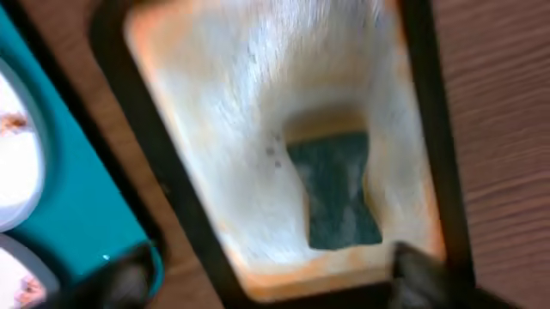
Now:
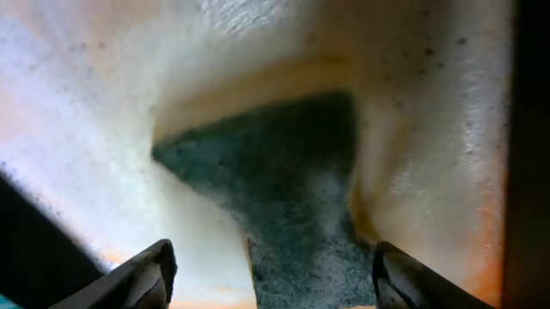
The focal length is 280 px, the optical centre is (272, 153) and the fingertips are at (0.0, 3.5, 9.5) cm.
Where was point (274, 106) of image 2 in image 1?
[334, 135]
